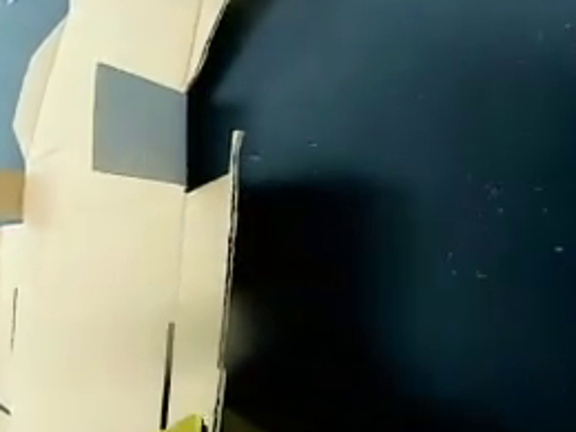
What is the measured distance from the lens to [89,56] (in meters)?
0.246

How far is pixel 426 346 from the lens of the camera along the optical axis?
0.110 meters

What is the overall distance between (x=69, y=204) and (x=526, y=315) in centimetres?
22.7

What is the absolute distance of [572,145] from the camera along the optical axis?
0.097 metres

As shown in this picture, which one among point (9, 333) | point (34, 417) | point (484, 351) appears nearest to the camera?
point (484, 351)

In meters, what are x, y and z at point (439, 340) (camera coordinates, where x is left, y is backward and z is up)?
(-0.038, -0.109, -0.030)

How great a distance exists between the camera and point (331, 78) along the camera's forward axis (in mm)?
146

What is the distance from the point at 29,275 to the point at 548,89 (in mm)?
288

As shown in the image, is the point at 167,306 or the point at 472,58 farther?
the point at 167,306

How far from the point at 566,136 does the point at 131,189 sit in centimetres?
15.9

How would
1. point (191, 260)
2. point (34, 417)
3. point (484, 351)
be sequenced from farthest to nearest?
point (34, 417)
point (191, 260)
point (484, 351)

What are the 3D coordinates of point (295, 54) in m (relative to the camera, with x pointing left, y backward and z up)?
(-0.004, -0.158, 0.057)

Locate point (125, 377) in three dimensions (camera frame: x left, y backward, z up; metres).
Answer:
(0.063, -0.167, -0.063)

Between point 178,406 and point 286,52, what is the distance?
0.420 ft

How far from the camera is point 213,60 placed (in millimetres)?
186

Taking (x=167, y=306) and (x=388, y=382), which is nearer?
(x=388, y=382)

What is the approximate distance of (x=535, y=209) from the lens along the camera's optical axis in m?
0.100

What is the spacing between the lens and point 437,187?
118 mm

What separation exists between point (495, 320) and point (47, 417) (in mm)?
231

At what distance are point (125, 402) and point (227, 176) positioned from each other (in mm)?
96

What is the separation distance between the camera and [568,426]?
8.3 centimetres

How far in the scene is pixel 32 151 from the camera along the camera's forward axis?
295mm

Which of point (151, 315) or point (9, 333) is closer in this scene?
point (151, 315)
